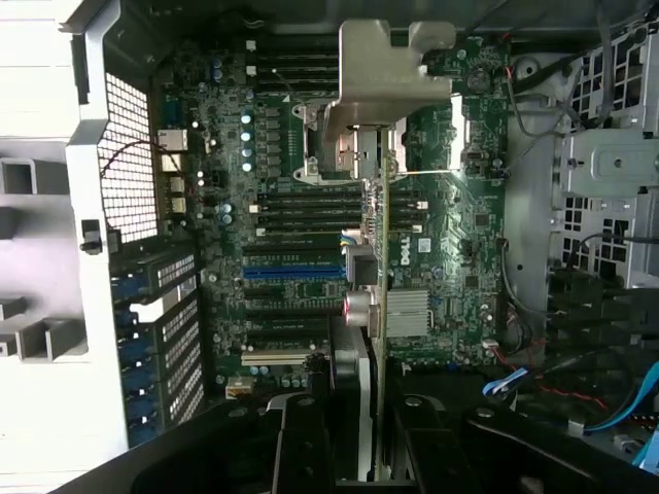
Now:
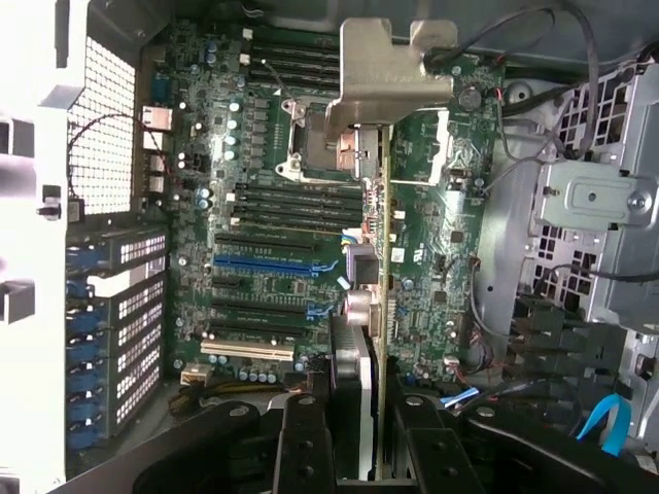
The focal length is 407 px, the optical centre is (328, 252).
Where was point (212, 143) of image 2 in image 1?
[228, 158]
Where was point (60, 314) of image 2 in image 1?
[113, 345]
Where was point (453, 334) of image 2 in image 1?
[489, 317]
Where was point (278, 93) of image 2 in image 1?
[287, 99]
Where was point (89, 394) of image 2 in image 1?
[144, 420]
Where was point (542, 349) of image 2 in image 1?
[584, 321]
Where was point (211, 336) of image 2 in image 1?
[250, 347]
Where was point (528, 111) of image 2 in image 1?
[538, 85]
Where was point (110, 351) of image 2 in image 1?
[160, 375]
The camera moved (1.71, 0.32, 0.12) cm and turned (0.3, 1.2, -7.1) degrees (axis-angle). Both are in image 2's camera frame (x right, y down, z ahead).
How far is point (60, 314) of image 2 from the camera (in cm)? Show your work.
Same point in image 1: (113, 345)
Lens distortion: small
With the camera's turn undone = (113, 345) rotated by (-0.3, -1.2, 7.1) degrees = (92, 320)
Disparity in x = 92 - 60 = 32 px
Pixels from centre = 92 - 328 = -236 px
Depth = (focal length * move right - pixels from centre * move ahead) / disparity = (407 * 1.71 - (-236) * 0.12) / 32 = (695.97 - (-28.32)) / 32 = 724.29 / 32 = 22.6 cm
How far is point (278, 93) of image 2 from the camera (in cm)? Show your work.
Same point in image 1: (287, 99)
Lens distortion: small
With the camera's turn undone = (287, 99) rotated by (-0.3, -1.2, 7.1) degrees = (298, 97)
Disparity in x = 298 - 278 = 20 px
Pixels from centre = 298 - 328 = -30 px
Depth = (focal length * move right - pixels from centre * move ahead) / disparity = (407 * 1.71 - (-30) * 0.12) / 20 = (695.97 - (-3.6)) / 20 = 699.57 / 20 = 35.0 cm
